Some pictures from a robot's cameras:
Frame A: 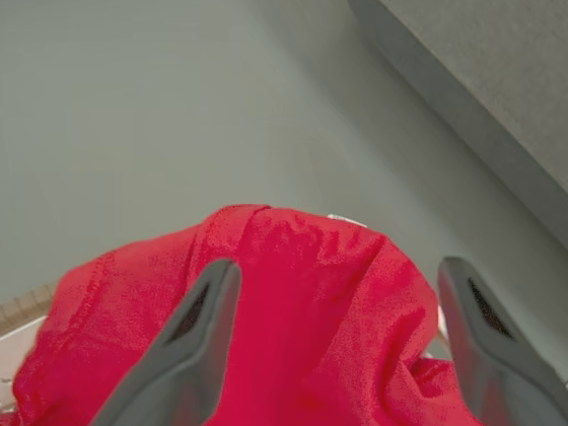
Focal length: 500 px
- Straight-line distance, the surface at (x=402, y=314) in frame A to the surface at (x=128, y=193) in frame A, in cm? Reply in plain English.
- Just about 30.4 centimeters.
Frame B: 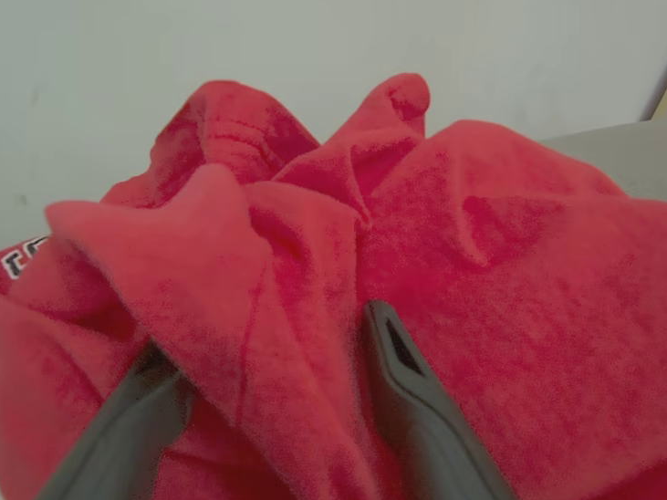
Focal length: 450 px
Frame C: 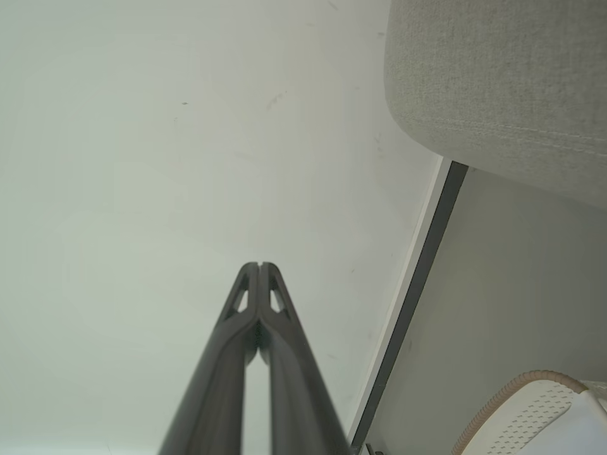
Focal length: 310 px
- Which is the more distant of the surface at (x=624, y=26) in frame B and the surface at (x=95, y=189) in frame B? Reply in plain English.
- That would be the surface at (x=624, y=26) in frame B.
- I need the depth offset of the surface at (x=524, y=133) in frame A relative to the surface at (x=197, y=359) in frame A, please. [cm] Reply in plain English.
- 25.4 centimeters farther.
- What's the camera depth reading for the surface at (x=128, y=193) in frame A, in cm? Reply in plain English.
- Roughly 43.0 centimeters.
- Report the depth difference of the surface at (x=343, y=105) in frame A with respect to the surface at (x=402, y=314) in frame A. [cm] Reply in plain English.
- The gap is 31.9 centimeters.
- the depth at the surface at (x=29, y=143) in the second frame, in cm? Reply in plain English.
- 35.5 centimeters or so.
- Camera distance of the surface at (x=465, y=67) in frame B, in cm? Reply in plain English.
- Its depth is about 60.3 centimeters.
